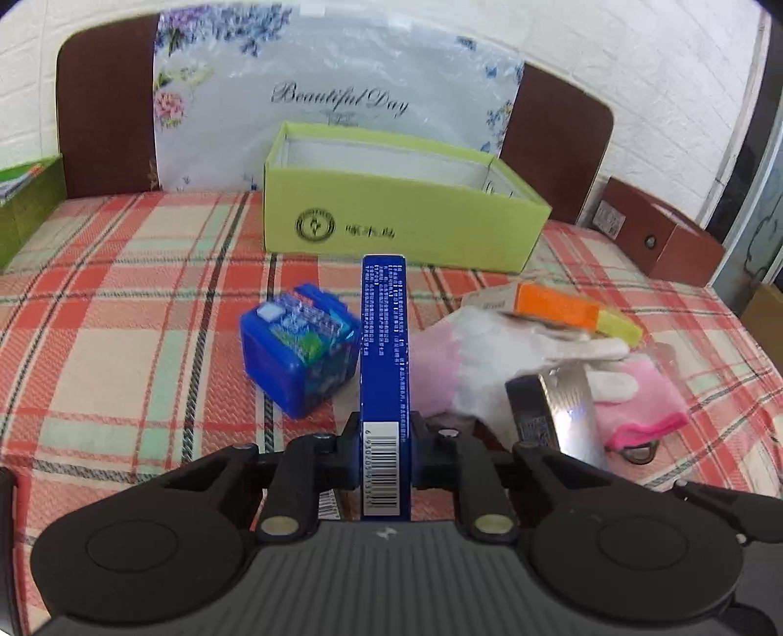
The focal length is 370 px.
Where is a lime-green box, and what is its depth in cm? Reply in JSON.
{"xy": [341, 191], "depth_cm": 28.6}
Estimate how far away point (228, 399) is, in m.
0.213
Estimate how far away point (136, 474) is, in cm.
15.8
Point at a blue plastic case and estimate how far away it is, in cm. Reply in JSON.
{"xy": [300, 338], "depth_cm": 19.3}
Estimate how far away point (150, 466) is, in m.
0.165
